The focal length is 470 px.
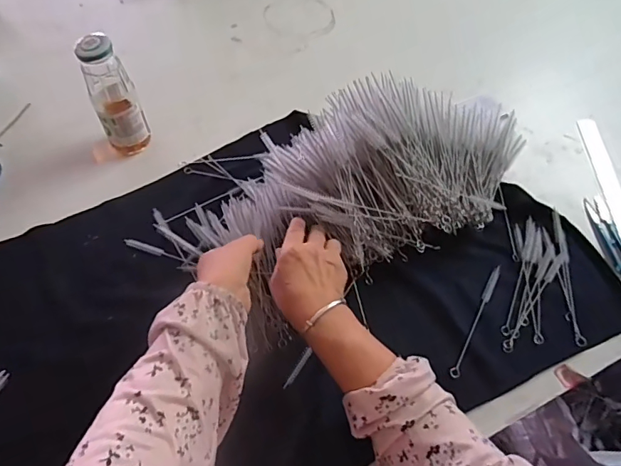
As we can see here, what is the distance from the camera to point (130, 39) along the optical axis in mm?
860

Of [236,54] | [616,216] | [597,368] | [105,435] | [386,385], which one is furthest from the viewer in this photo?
[236,54]

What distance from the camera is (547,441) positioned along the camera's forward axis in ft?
2.413

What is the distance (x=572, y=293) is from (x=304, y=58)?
1.819ft

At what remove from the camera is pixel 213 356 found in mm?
371

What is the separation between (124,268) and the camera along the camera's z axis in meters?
0.575

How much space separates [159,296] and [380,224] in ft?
0.911

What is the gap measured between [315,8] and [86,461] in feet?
2.833

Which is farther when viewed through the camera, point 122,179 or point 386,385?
point 122,179

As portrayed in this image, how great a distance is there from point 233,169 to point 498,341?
0.406 meters

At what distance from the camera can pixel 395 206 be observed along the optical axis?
21.84 inches

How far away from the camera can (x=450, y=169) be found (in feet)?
1.942

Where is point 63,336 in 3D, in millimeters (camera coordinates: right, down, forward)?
(-280, 117, 527)

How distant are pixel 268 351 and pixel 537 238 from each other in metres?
0.382

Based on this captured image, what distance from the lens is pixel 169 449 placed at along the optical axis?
0.308 meters

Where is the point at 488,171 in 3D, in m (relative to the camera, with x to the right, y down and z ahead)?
(0.239, -0.083, 0.624)

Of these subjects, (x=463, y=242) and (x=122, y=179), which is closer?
(x=463, y=242)

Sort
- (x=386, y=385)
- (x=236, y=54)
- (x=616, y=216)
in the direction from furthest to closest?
(x=236, y=54)
(x=616, y=216)
(x=386, y=385)

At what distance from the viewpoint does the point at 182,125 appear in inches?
28.38

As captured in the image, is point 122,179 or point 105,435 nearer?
point 105,435

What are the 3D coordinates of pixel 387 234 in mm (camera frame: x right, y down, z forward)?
(92, 1, 557)

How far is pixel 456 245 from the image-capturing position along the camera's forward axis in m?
0.589

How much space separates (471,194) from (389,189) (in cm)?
11.8
